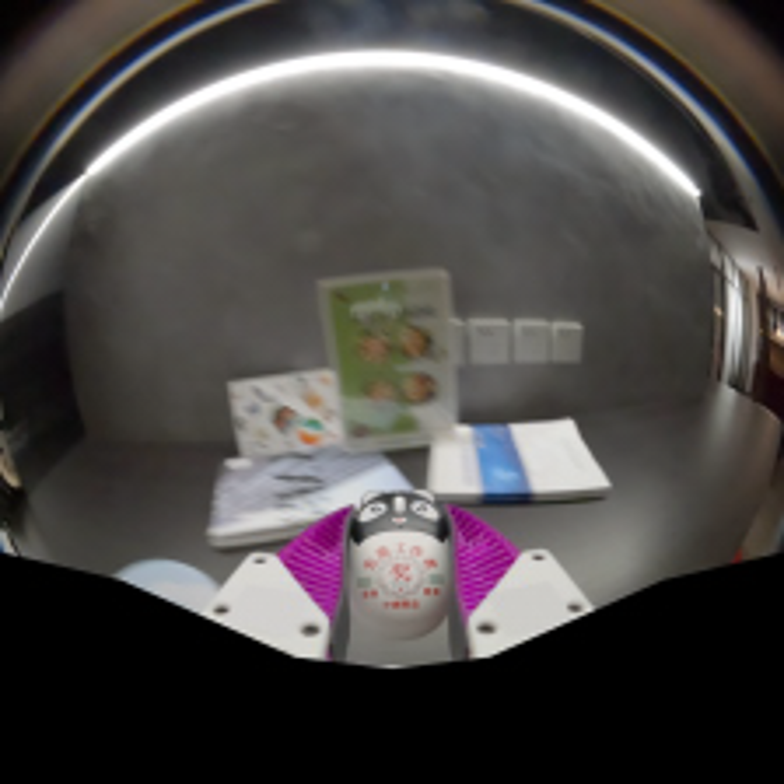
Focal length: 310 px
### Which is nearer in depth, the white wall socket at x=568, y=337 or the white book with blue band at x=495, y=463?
white book with blue band

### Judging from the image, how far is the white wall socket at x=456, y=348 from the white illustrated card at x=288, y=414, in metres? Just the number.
0.360

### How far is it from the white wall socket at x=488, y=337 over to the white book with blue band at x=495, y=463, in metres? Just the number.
0.263

